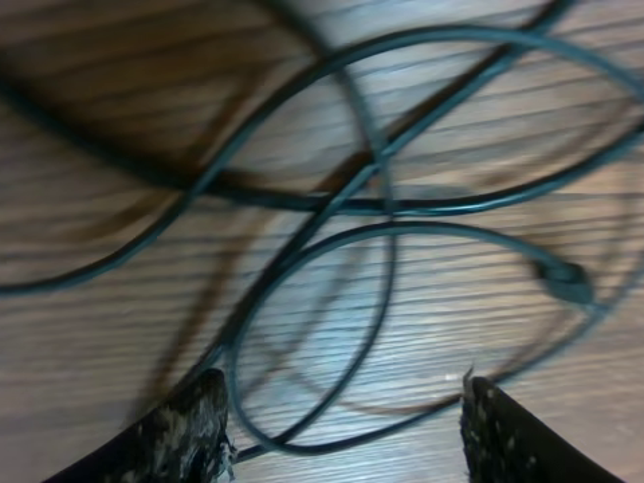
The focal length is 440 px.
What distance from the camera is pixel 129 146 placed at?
0.377 ft

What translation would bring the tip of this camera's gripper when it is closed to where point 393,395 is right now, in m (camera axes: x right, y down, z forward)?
(0.022, 0.024, 0.068)

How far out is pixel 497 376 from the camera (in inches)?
6.43

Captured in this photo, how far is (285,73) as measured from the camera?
10.9 cm

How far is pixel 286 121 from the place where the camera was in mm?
115

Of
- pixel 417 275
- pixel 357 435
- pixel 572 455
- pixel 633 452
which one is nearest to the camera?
pixel 572 455

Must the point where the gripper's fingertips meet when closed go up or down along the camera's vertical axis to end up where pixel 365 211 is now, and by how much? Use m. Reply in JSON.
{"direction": "up", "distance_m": 0.043}

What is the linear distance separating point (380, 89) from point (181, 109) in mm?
51

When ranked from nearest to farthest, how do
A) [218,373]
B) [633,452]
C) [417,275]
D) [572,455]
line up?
[572,455] → [218,373] → [417,275] → [633,452]

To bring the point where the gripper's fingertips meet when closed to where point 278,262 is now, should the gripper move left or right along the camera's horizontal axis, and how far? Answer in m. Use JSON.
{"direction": "left", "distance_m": 0.019}

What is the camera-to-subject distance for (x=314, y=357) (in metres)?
0.151

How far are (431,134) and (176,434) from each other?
0.094 meters

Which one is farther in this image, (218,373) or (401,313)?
(401,313)

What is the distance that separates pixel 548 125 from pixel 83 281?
0.465 feet

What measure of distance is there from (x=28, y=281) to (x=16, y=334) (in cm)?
2.1

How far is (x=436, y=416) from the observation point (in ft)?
0.559

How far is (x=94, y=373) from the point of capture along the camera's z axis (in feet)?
0.482

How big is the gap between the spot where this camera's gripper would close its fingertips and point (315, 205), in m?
0.054

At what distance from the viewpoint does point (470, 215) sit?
13.1cm

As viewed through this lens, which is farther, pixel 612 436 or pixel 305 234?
pixel 612 436

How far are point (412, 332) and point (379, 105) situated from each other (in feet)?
0.255

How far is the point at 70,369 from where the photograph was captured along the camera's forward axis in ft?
0.476

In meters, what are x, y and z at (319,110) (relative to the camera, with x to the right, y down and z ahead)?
(0.000, -0.034, 0.114)

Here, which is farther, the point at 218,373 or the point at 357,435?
the point at 357,435

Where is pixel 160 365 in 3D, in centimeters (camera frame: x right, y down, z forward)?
(-5.3, 4.1, 14.7)

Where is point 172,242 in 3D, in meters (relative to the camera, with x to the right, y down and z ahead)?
(-0.042, 0.000, 0.128)

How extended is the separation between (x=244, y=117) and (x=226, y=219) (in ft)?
0.096
